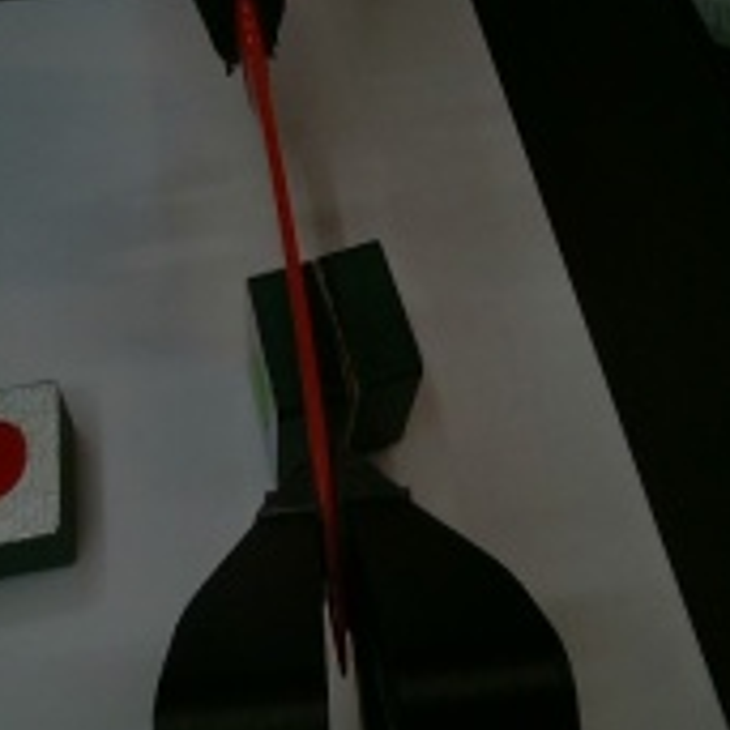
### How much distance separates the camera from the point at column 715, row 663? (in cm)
around 21.8 cm

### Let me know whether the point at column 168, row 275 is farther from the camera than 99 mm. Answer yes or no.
yes

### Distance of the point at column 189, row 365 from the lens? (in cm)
around 22.7 cm

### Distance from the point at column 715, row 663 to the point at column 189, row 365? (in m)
around 0.189 m

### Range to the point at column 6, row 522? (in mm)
around 180 mm

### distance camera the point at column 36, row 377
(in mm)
around 217 mm

